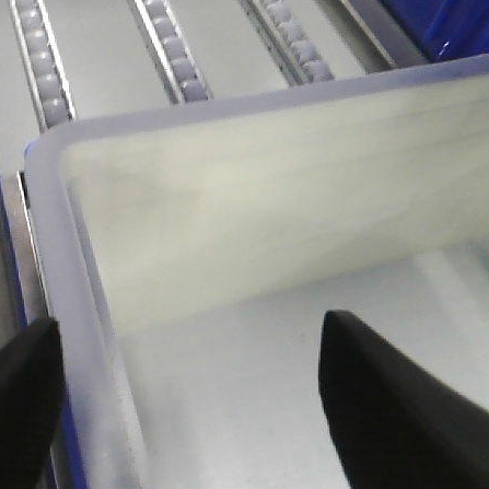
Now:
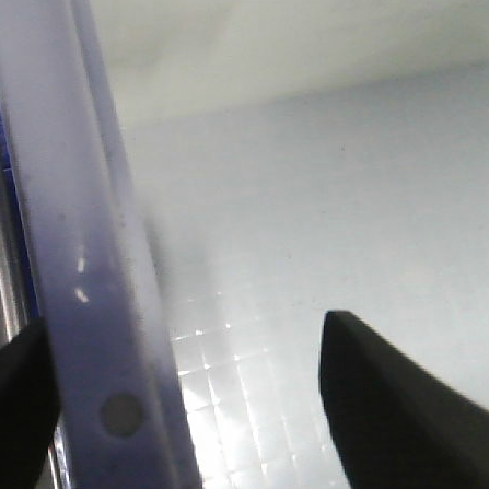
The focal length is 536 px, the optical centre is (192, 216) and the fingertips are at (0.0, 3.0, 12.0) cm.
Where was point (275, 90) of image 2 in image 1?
[236, 294]
